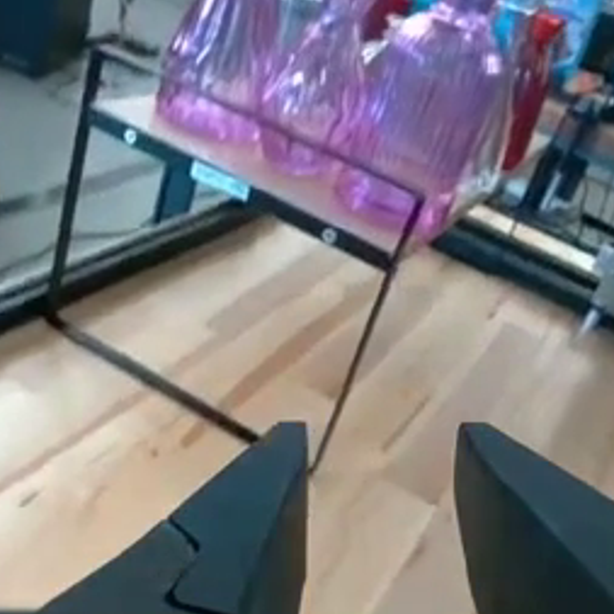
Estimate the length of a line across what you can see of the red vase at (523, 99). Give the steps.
Actual size ~ 11.0 cm
Edges: (505, 168), (547, 13)
Apparent size = sqrt((547 - 505)**2 + (168 - 13)**2) = 161 px
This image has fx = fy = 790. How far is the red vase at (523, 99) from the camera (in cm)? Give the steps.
Depth = focal length * actual size / apparent size = 790 * 11.0 / 161 = 54.0 cm
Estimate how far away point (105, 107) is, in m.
0.444
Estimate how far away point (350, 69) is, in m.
0.418
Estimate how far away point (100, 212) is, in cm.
265.8
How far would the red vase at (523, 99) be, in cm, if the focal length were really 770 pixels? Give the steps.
Depth = focal length * actual size / apparent size = 770 * 11.0 / 161 = 52.6 cm
